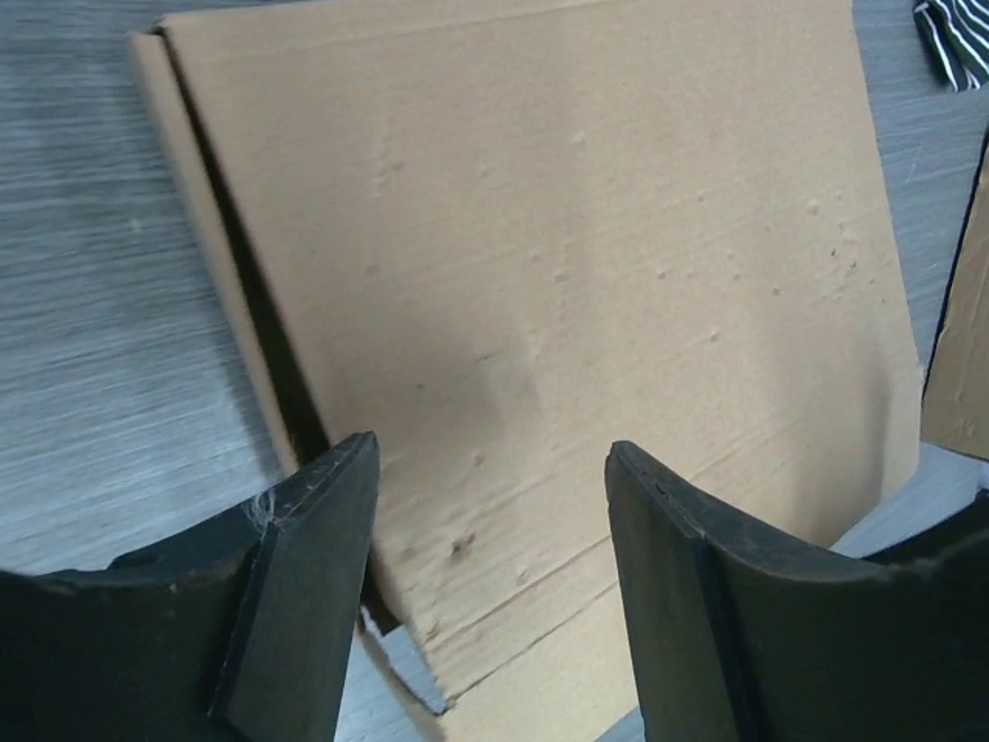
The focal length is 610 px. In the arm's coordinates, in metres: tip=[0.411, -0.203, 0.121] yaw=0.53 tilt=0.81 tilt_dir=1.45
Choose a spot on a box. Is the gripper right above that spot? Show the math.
Box: pixel (513, 235)
Going straight down, the gripper lands at: (457, 424)
Error right in the picture ≈ 0.023 m
Error up in the picture ≈ 0.048 m
Picture right, in the arm's axes = (cos(yaw), sin(yaw)) = (cos(0.53), sin(0.53)) = (0.863, 0.506)
Picture up, in the arm's axes = (-sin(yaw), cos(yaw)) = (-0.506, 0.863)
Move = error right · picture right + error up · picture up = 0.023 · (0.863, 0.506) + 0.048 · (-0.506, 0.863) = (-0.004, 0.053) m
Target = tip + move = (0.411, -0.203) + (-0.004, 0.053) = (0.407, -0.150) m
Length of the move = √((-0.004)² + 0.053²) = 0.053 m
Lined up (within 0.02 m)? 0.053 ≥ 0.02, so no
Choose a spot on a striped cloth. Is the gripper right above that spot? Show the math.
Striped cloth: pixel (952, 27)
Going straight down, the gripper lands at: (457, 424)
Error right in the picture ≈ 0.392 m
Error up in the picture ≈ 0.168 m
Picture right, in the arm's axes = (cos(yaw), sin(yaw)) = (cos(0.53), sin(0.53)) = (0.863, 0.506)
Picture up, in the arm's axes = (-sin(yaw), cos(yaw)) = (-0.506, 0.863)
Move = error right · picture right + error up · picture up = 0.392 · (0.863, 0.506) + 0.168 · (-0.506, 0.863) = (0.253, 0.343) m
Target = tip + move = (0.411, -0.203) + (0.253, 0.343) = (0.664, 0.140) m
Length of the move = √(0.253² + 0.343²) = 0.426 m
Lined up (within 0.02 m)? 0.426 ≥ 0.02, so no
